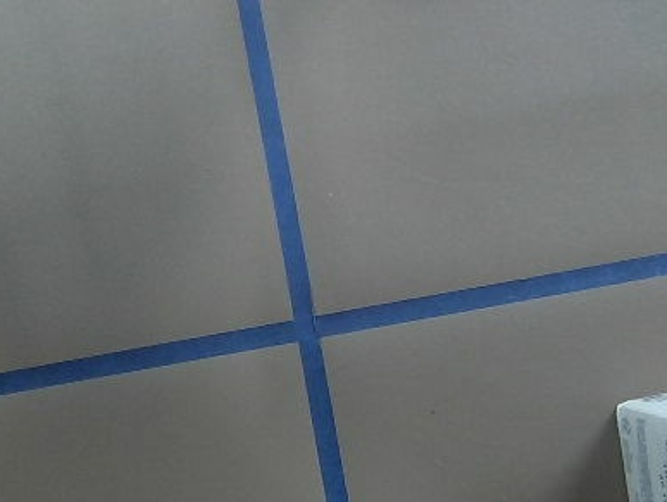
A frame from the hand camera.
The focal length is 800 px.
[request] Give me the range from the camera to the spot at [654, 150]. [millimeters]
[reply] 356 mm or so.
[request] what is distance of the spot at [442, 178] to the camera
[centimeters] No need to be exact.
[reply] About 36 cm.
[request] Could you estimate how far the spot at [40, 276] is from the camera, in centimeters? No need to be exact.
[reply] The camera is 36 cm from the spot at [40, 276].
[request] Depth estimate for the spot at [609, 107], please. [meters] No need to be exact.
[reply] 0.36 m or so.
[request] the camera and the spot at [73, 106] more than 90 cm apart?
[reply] no
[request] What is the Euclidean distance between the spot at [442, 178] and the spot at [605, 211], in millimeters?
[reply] It's about 74 mm.
